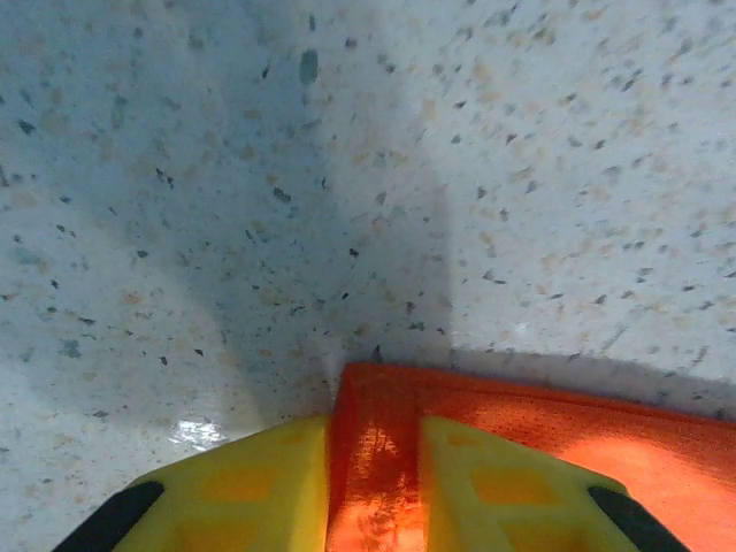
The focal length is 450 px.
| camera range to the spot at pixel (368, 395) | 9.1cm |
| est. distance the spot at pixel (368, 395) to the spot at pixel (389, 229) | 3.4cm |
| which farther the spot at pixel (533, 480) or the spot at pixel (74, 477) | the spot at pixel (74, 477) |
| lens-to-spot at pixel (519, 209) distance | 8.8cm |
| measured depth of the spot at pixel (389, 229) | 8.6cm |
